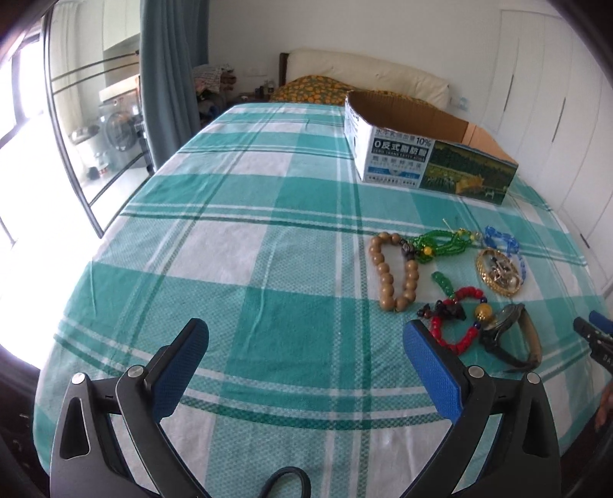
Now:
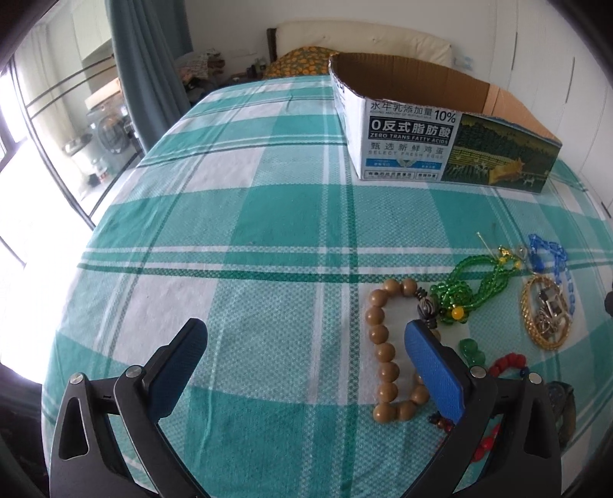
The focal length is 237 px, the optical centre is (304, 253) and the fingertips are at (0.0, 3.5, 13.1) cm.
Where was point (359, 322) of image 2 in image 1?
[365, 254]
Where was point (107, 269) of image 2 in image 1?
[160, 217]
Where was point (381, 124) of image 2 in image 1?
[381, 144]
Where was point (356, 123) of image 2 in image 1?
[364, 142]
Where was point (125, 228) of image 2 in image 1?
[175, 191]
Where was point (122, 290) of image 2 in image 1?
[179, 230]
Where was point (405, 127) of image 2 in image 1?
[396, 147]
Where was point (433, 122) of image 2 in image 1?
[415, 145]
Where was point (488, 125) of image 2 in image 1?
[454, 149]
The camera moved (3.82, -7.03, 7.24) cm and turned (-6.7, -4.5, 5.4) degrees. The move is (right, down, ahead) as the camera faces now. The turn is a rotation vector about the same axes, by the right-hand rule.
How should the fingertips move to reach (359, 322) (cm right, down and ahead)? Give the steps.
Match in image 1: (365, 254)
Lens distortion: small
Without the rotation = (365, 254) rotated by (6.7, 4.5, -5.4) degrees = (384, 219)
Parallax in y = 219 − 322 = -103 px
Pixels from centre = 219 − 253 = -34 px
Depth = (focal length × move down − pixels from centre × move ahead) ÷ parallax = (237 × (-7.03) − (-34) × 7.24) ÷ (-103) = (-1666.11 − (-246.16)) ÷ (-103) = -1419.95 ÷ (-103) = 13.8 cm
Right of the camera ≈ 3.4 cm
Down from the camera ≈ 4.2 cm
From the fingertips = (right, down, depth) − fingertips = (3.4, 4.2, 13.8) − (0.0, 3.5, 13.1) = (3.4, 0.7, 0.7) cm
Between the fingers? maybe
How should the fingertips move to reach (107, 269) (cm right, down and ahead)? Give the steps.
Match in image 1: (160, 217)
Lens distortion: too large to triangulate
Depth ≈ 16.9 cm
Right of the camera ≈ -18.9 cm
Down from the camera ≈ 1.5 cm
From the fingertips = (right, down, depth) − fingertips = (-18.9, 1.5, 16.9) − (0.0, 3.5, 13.1) = (-18.9, -2.0, 3.8) cm
Between the fingers? no
